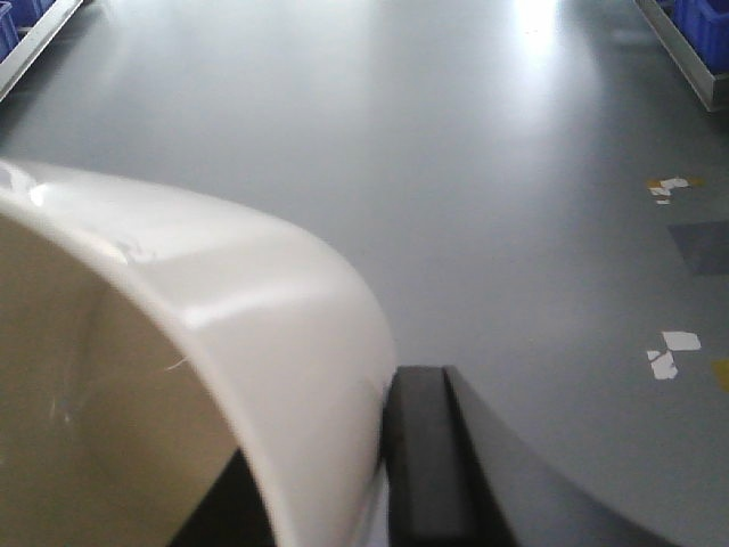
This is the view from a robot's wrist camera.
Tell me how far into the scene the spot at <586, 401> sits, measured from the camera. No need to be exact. 4 feet.
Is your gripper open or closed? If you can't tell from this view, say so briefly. Can't tell from this view
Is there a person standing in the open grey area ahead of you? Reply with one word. No
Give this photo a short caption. Glossy white curved object above grey floor
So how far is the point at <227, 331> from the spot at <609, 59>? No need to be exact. 7 feet.
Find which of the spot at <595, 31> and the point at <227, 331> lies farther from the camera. The spot at <595, 31>.
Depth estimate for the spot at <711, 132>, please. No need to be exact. 5 feet.
